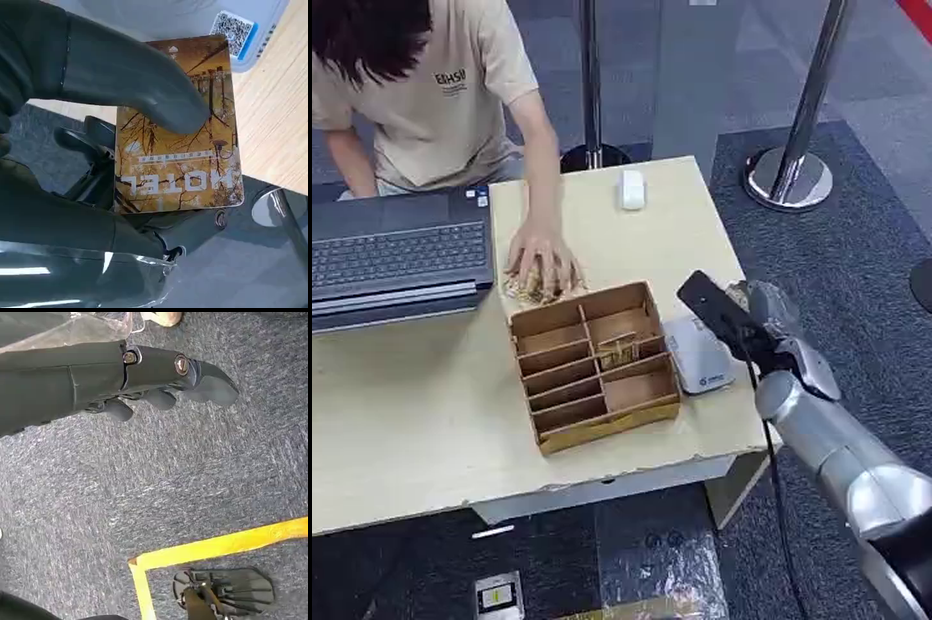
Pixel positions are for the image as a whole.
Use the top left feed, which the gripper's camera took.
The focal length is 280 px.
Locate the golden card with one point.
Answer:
(183, 154)

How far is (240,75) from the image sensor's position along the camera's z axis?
187 mm

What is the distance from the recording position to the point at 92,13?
156 millimetres

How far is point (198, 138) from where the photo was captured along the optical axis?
119 millimetres

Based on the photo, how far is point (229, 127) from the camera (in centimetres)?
11.7

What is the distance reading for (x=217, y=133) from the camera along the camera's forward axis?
0.117 metres

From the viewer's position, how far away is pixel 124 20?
159mm

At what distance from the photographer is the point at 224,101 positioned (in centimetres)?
12.0
